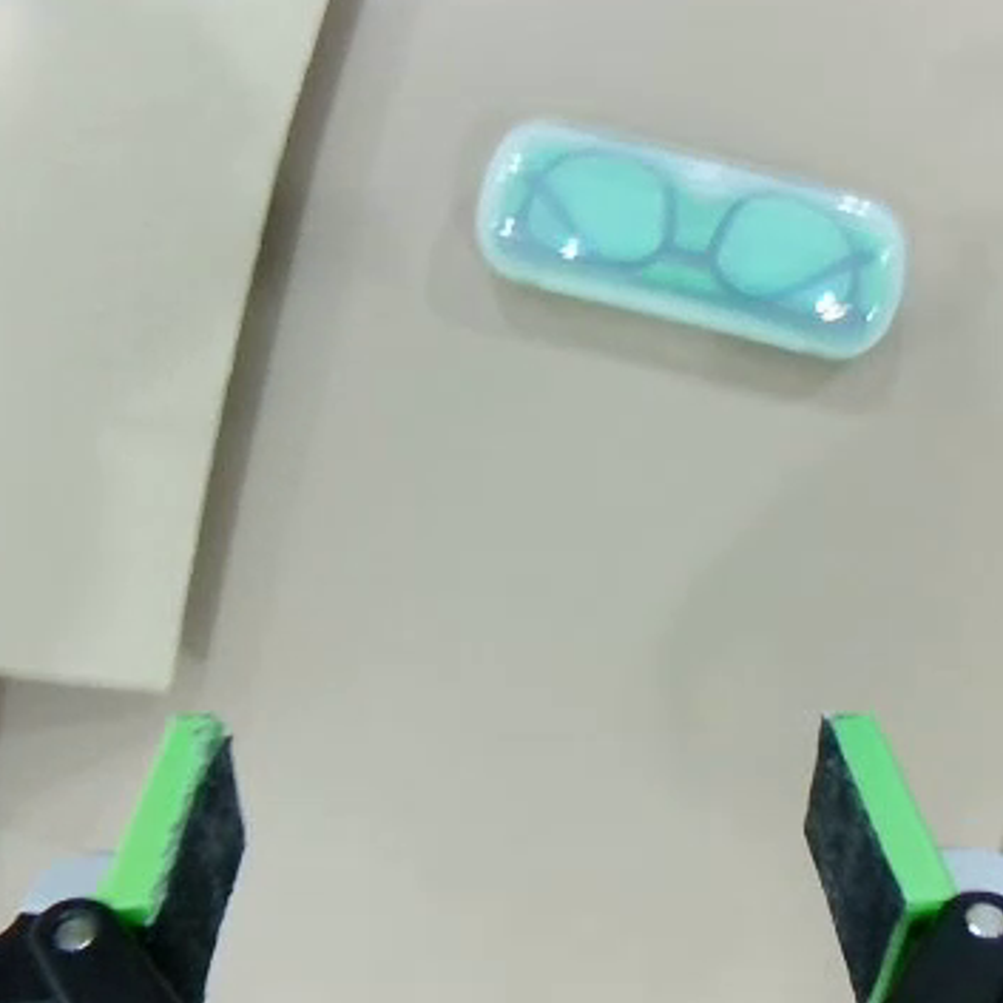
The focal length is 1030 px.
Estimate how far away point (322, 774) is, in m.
0.393
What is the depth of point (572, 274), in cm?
37.8
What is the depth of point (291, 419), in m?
0.397
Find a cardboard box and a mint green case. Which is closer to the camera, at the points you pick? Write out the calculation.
Cardboard box: at (63, 348), depth ≈ 33.6 cm
Mint green case: at (586, 217), depth ≈ 37.5 cm
Compare the depths: 33.6 < 37.5
Answer: cardboard box
